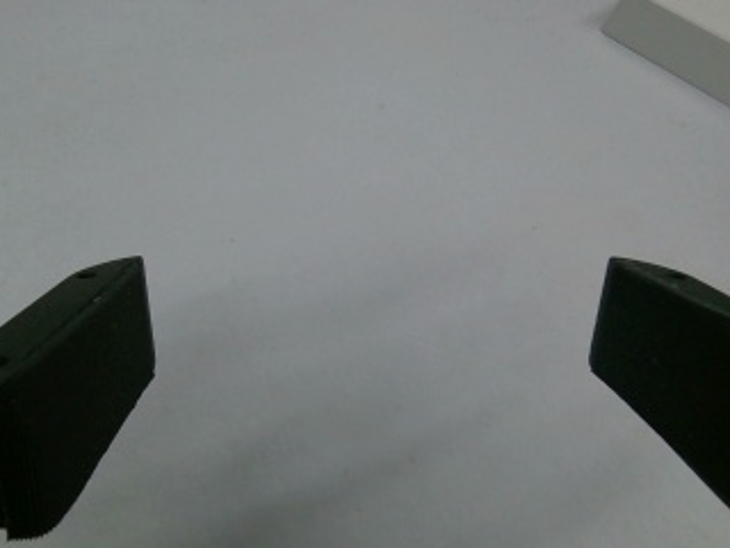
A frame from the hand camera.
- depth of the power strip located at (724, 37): 239 mm
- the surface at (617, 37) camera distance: 267 mm
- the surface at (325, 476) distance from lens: 121 mm
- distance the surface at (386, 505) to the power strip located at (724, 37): 261 mm
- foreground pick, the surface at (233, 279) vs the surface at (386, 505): the surface at (386, 505)
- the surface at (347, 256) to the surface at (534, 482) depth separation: 30 mm
